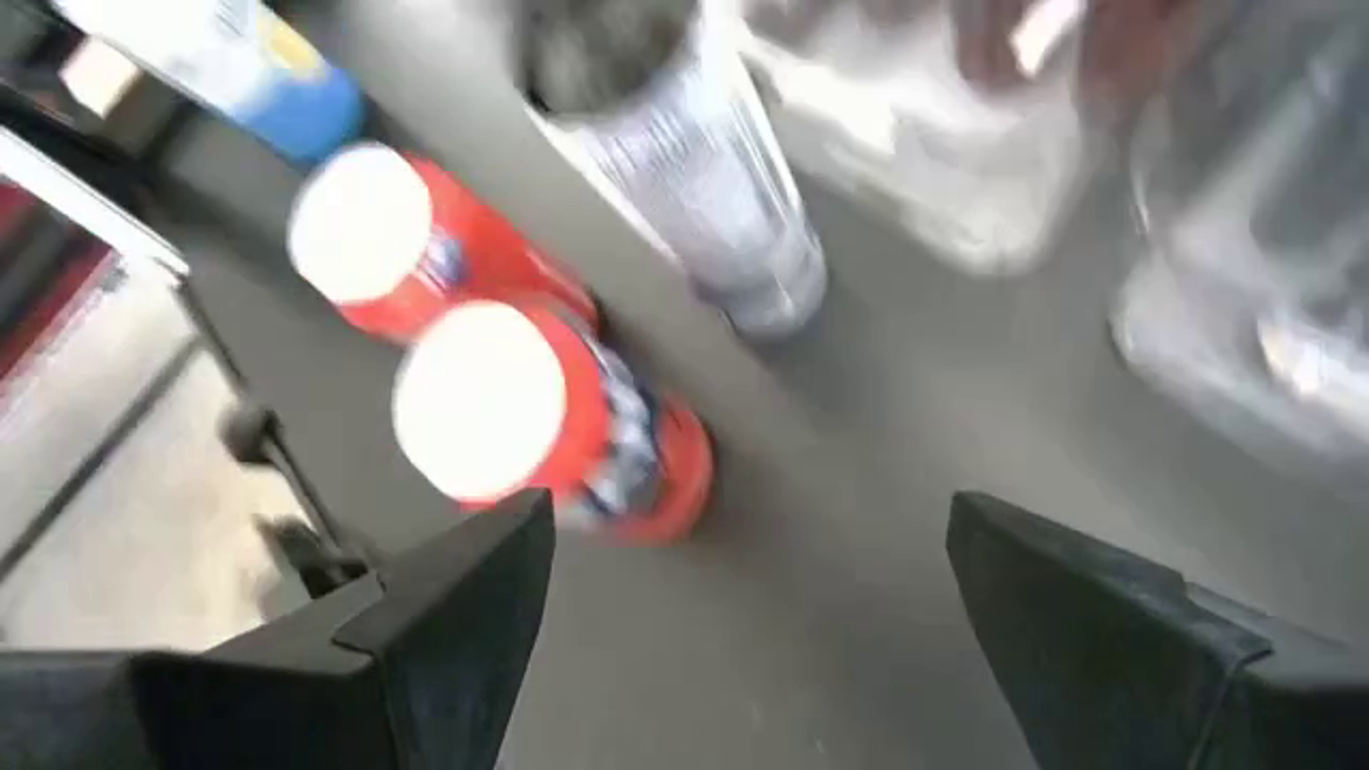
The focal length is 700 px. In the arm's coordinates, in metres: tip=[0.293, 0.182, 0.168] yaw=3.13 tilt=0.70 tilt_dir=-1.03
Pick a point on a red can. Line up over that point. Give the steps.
Red can: pixel (401, 247)
Going straight down, the gripper lands at: (899, 531)
Error right in the picture ~ -0.146 m
Error up in the picture ~ 0.094 m
Picture right, in the arm's axes = (cos(yaw), sin(yaw)) = (cos(3.13), sin(3.13)) = (-1.000, 0.012)
Picture up, in the arm's axes = (-sin(yaw), cos(yaw)) = (-0.012, -1.000)
Move = error right * picture right + error up * picture up = -0.146 * (-1.000, 0.012) + 0.094 * (-0.012, -1.000) = (0.145, -0.096) m
New position = tip + move = (0.293, 0.182) + (0.145, -0.096) = (0.438, 0.086) m
Distance to move = sqrt(0.145**2 + (-0.096)**2) = 0.174 m
Lined up to begin with (within 0.02 m)? 0.174 >= 0.02, so no
